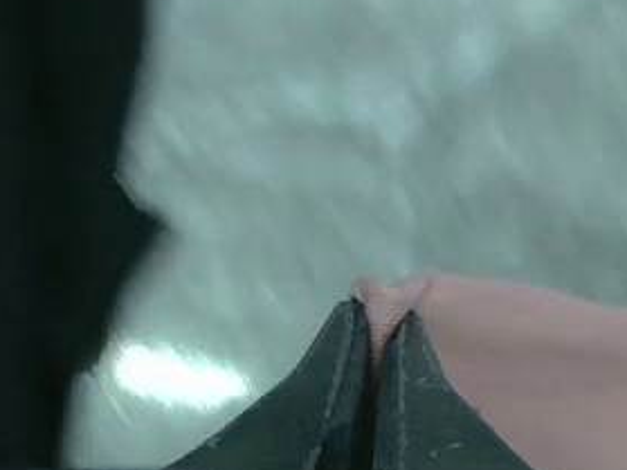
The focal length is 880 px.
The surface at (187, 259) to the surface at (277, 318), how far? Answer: approximately 37 millimeters
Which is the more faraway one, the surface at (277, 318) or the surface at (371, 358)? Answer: the surface at (277, 318)
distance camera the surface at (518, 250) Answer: approximately 323 millimeters
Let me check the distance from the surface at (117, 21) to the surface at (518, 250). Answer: approximately 166 millimeters
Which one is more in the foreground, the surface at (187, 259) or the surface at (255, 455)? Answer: the surface at (255, 455)
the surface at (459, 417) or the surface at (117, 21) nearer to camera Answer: the surface at (459, 417)
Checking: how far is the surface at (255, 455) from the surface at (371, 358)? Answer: approximately 35 millimeters
